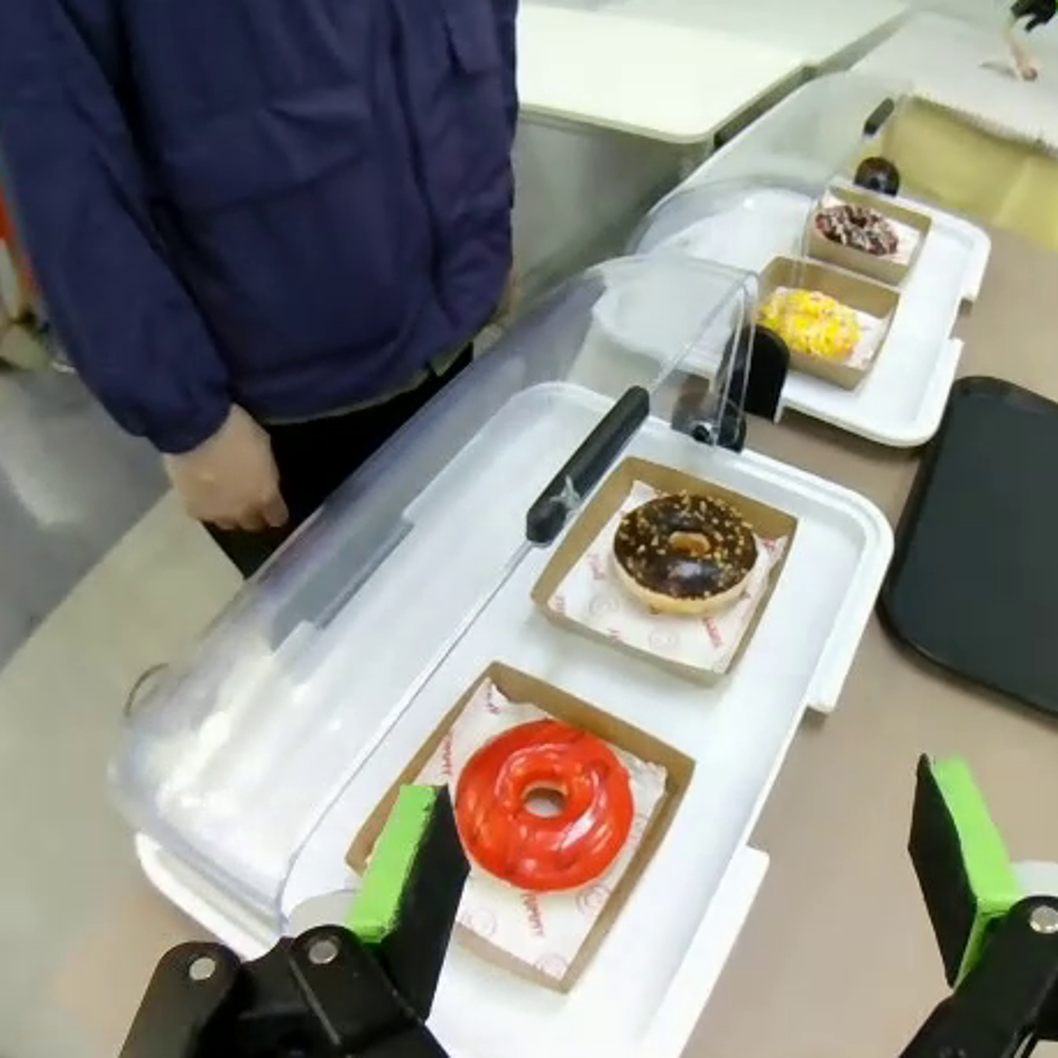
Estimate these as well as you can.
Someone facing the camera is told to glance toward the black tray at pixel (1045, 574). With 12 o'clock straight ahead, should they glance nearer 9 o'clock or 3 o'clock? 9 o'clock.
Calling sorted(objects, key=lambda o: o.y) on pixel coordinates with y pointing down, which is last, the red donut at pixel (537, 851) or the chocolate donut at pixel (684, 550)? The red donut.
